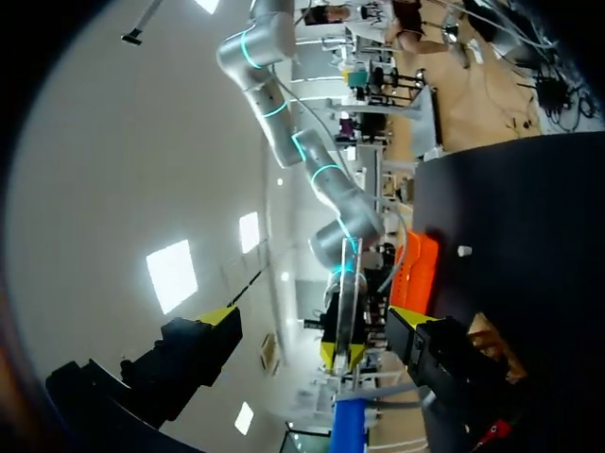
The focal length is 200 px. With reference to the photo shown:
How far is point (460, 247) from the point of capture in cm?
32.8

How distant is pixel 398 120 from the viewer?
2.988m

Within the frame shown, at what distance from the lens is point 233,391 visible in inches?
91.58

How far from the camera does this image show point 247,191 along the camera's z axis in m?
3.221

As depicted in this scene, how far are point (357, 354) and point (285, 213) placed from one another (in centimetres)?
491.9

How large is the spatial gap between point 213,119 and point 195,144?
0.525m

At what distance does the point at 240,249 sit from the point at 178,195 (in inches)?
59.36

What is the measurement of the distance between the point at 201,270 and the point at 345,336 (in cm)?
234.2

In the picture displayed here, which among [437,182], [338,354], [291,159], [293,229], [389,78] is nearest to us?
[338,354]

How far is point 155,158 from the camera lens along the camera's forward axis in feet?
4.329

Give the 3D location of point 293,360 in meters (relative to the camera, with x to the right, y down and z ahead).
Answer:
(-0.548, 3.556, 4.976)

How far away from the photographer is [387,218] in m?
3.579

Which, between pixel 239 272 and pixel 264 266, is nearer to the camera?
pixel 239 272

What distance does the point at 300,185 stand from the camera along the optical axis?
5.306 meters

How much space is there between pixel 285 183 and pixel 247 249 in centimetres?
232.1

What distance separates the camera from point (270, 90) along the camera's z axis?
1.389 ft

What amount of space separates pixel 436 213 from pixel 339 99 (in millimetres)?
5615

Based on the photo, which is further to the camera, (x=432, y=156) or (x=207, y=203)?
(x=207, y=203)

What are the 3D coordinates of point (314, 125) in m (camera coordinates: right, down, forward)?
(0.046, -3.083, 4.943)

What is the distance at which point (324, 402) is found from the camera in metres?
3.456

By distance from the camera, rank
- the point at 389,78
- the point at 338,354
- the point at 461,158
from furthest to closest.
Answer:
the point at 389,78 → the point at 461,158 → the point at 338,354

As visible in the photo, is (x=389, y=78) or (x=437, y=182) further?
(x=389, y=78)

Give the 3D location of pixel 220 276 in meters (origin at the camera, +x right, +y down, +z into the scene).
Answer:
(-1.250, 0.553, 2.498)
